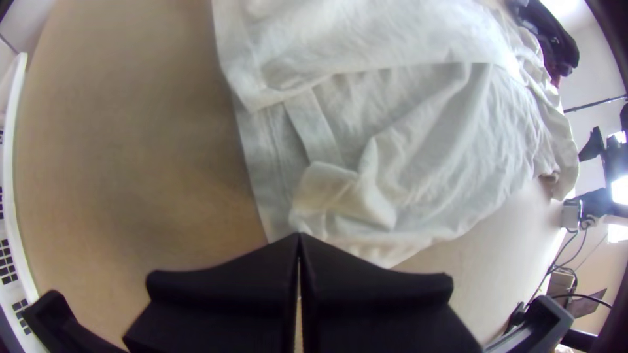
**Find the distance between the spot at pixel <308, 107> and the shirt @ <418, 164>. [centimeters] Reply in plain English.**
About 8.6 centimeters apart.

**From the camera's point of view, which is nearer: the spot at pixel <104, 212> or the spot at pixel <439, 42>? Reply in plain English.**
The spot at pixel <104, 212> is nearer.

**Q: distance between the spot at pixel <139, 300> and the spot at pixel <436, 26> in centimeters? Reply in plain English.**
Roughly 33.3 centimeters.

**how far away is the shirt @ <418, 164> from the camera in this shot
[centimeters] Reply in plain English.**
About 14.3 centimeters.

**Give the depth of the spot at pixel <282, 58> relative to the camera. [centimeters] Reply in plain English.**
12.8 centimeters or so.

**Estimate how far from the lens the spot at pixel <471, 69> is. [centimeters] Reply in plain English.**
Close to 14.4 centimeters.

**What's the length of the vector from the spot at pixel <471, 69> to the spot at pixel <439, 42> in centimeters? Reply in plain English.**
I get 4.1 centimeters.

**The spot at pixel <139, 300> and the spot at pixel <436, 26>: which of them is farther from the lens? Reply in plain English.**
It's the spot at pixel <436, 26>.

